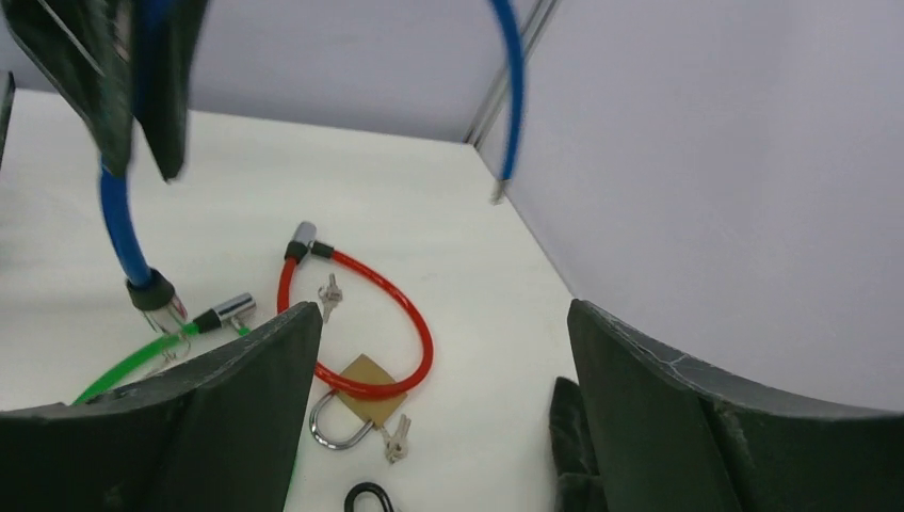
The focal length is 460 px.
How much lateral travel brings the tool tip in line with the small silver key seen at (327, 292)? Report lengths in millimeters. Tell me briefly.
Close to 143 mm to the left.
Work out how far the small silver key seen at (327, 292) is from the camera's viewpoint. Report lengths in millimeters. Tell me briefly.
546 mm, roughly.
